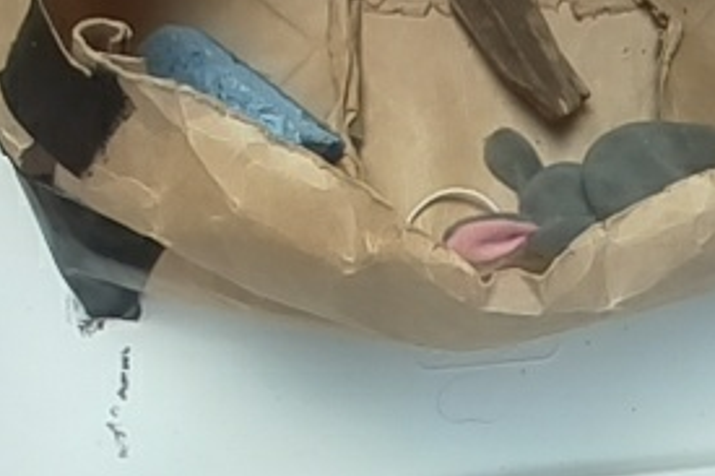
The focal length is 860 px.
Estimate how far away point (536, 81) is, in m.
0.281
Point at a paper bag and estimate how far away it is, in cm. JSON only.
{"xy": [276, 224], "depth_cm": 16.5}
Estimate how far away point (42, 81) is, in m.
0.170
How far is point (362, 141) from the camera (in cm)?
29.0
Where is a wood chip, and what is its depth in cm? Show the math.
Pixel: (521, 37)
Edges: (478, 55), (541, 13)
Size in the image = √((541 - 478)² + (55 - 13)²) = 76 px
True size ≈ 2.5 cm
Depth = focal length × true size / size in the image = 860 × 2.5 / 76 = 28.3 cm
